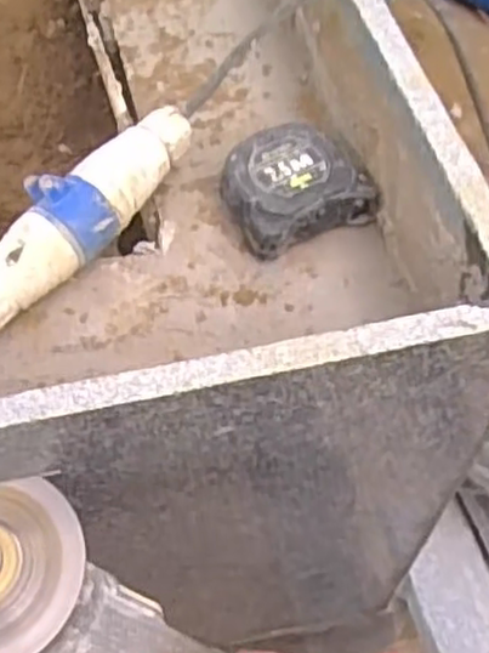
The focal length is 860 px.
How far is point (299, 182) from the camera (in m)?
0.55
